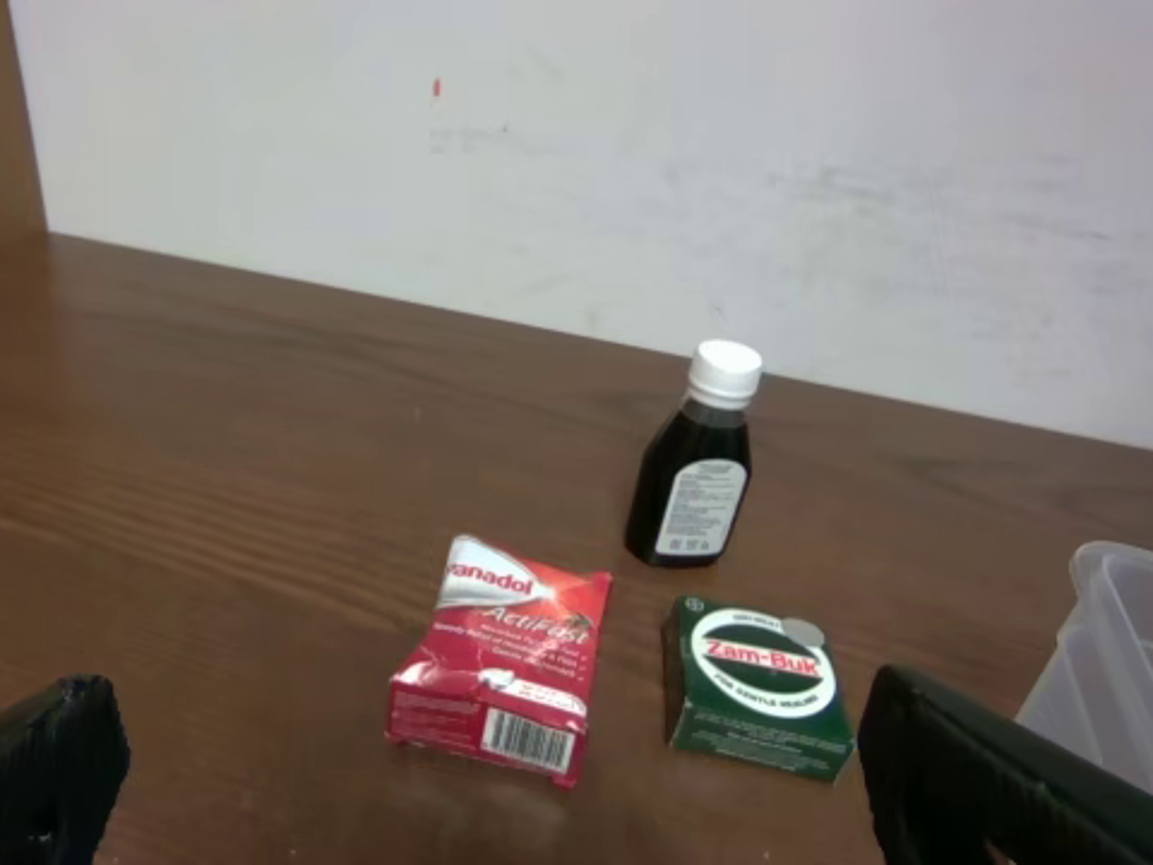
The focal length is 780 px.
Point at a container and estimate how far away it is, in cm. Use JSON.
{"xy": [1132, 698], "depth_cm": 20.7}
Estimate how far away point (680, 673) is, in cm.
30.1
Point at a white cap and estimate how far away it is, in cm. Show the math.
Location: (726, 364)
Edge pixels: (693, 367), (758, 383)
Size in the image = sqrt((758 - 693)^2 + (383 - 367)^2) = 67 px
Physical size: about 2.9 cm
Depth = focal length * physical size / size in the image = 780 * 2.9 / 67 = 33.8 cm
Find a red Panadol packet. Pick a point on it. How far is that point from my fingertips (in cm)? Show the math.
Where the fingertips would meet: pixel (467, 710), depth: about 9.5 cm
Red Panadol packet: pixel (493, 681), depth: about 26.7 cm
Forward = object depth - fingertip depth = 26.7 - 9.5 = 17.2 cm
Right of the fingertips: about 0.7 cm
Down from the fingertips: about 5.1 cm
Distance = sqrt(forward^2 + right^2 + down^2) = sqrt(17.2^2 + 0.7^2 + 5.1^2) = 18.0 cm
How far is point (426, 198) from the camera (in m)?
0.599
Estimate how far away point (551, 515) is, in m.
0.416
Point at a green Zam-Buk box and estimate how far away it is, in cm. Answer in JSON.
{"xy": [753, 698], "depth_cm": 28.7}
